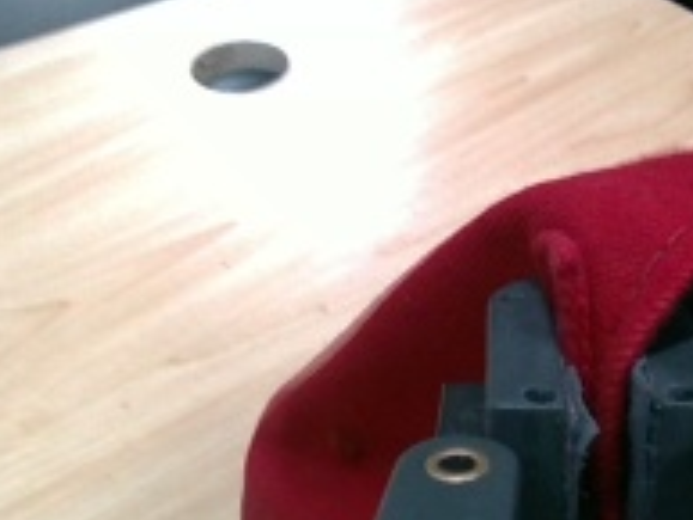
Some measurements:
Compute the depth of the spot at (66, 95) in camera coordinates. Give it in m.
0.414 m
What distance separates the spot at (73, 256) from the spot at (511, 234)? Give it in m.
0.251 m
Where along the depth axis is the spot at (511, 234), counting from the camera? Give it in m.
0.120 m
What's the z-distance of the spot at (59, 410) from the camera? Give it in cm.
28.2 cm
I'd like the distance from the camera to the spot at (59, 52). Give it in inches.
17.3 in
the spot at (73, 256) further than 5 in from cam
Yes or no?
Yes
